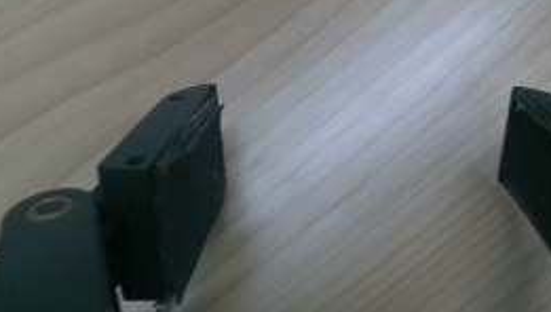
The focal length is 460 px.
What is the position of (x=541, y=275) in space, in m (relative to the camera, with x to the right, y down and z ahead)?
(0.061, 0.028, 0.100)

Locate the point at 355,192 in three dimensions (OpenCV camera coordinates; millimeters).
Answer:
(19, 9, 109)

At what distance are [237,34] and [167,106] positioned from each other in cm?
4.3

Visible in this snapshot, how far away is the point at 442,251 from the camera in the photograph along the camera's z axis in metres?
0.103

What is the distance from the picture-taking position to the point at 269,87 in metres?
0.118

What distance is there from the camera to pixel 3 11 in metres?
0.129

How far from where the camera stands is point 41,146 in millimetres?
117

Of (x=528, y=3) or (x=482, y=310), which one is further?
(x=528, y=3)

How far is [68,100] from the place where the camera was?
12.0 cm

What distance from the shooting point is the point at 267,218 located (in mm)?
109

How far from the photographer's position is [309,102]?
0.116 metres

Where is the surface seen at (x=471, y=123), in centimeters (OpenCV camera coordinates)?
(5.0, -0.8, 11.2)

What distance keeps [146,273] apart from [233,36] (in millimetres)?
69

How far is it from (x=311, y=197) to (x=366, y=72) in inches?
1.42

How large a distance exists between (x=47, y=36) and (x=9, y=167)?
35 mm

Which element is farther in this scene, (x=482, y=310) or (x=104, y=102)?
(x=104, y=102)

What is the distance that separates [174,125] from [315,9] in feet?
0.204

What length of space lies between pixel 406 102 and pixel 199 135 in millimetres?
57

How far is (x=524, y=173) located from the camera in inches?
3.34

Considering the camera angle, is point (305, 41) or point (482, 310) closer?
point (482, 310)

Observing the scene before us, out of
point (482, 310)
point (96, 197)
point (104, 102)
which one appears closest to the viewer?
point (96, 197)

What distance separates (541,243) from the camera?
10.2 cm

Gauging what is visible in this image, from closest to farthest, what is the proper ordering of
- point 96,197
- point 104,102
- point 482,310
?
point 96,197, point 482,310, point 104,102
